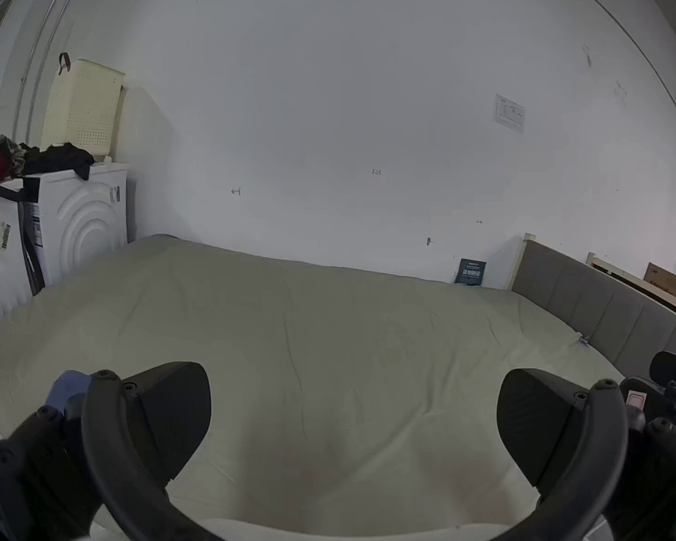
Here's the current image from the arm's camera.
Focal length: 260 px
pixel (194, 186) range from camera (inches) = 44
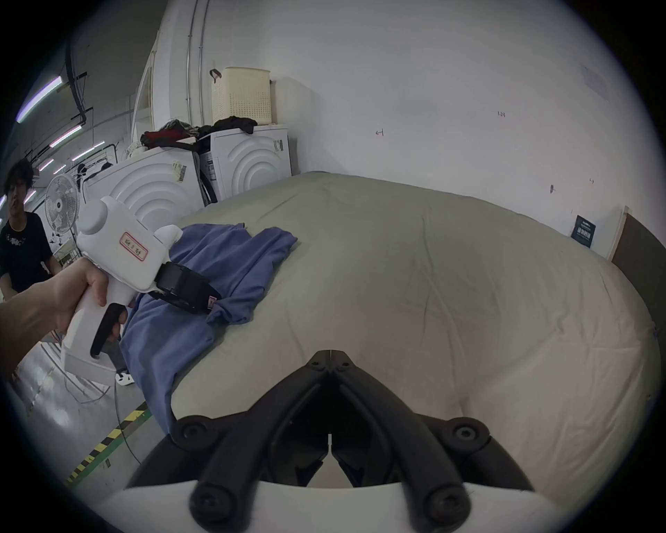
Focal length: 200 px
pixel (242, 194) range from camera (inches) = 31
